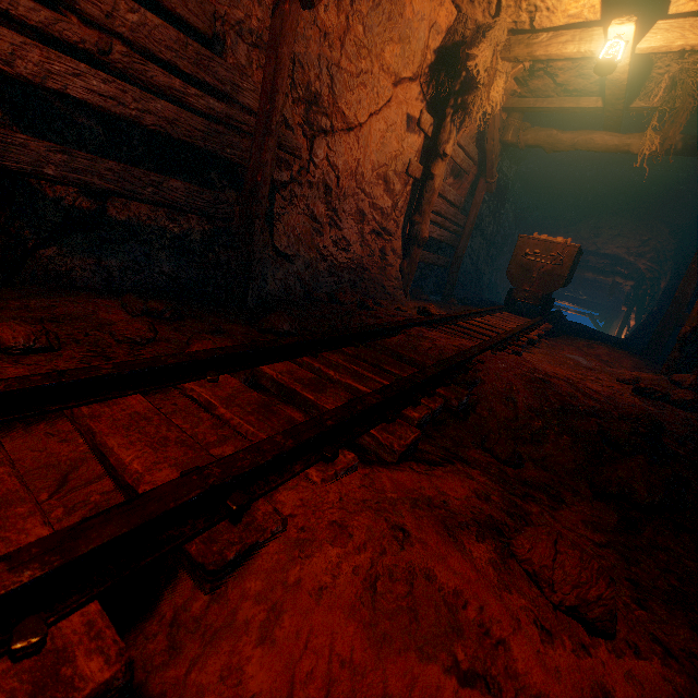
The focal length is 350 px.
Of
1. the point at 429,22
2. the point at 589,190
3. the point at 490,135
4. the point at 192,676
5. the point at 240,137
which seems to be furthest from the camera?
the point at 589,190

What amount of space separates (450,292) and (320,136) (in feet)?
17.6

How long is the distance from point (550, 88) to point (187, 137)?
707 cm

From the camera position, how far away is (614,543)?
1435 millimetres

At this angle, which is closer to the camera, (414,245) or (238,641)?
(238,641)

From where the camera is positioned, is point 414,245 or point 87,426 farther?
point 414,245

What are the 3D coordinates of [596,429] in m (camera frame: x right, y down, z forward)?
(1.71, 0.55, 2.42)

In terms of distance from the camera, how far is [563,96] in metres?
6.75

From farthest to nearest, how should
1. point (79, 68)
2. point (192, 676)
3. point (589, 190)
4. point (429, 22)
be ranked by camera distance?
point (589, 190) > point (429, 22) > point (79, 68) > point (192, 676)

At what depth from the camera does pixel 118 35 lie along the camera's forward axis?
2375 millimetres

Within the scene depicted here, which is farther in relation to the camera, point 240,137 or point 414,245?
point 414,245

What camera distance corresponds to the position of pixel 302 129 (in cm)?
417

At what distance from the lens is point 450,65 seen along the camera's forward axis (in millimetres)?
5457

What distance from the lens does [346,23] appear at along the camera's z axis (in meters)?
4.12

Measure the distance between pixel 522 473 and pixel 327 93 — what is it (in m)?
4.61

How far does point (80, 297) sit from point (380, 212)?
468cm

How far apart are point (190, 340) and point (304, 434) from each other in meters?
1.58

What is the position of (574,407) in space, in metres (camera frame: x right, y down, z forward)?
(1.68, 0.44, 2.61)

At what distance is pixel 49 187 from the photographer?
8.65 feet

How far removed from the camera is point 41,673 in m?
0.56

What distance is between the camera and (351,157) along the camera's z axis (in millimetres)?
4824

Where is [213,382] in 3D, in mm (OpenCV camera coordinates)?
(-616, 151, 1583)

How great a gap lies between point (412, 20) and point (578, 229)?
11.3 meters
